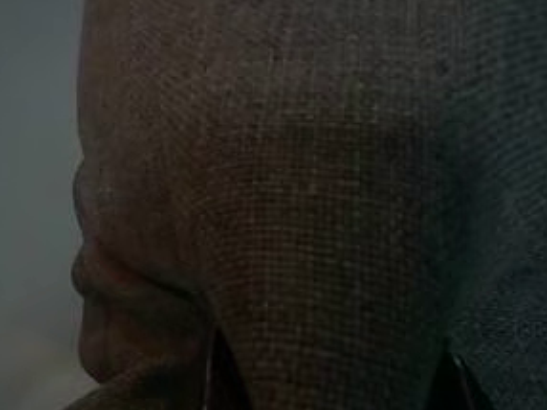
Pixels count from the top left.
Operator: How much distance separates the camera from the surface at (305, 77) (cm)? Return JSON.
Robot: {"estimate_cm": 7.4}
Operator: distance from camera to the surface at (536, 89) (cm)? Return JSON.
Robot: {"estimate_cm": 7.9}
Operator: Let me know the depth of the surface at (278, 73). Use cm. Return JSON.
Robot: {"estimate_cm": 7.6}
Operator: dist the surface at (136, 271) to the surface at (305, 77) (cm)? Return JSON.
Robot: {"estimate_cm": 6.2}
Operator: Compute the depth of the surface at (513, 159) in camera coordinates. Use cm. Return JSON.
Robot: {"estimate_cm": 7.8}
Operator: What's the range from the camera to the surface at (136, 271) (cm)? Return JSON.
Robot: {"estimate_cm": 12.6}
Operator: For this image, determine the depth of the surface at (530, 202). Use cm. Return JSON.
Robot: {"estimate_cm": 8.3}
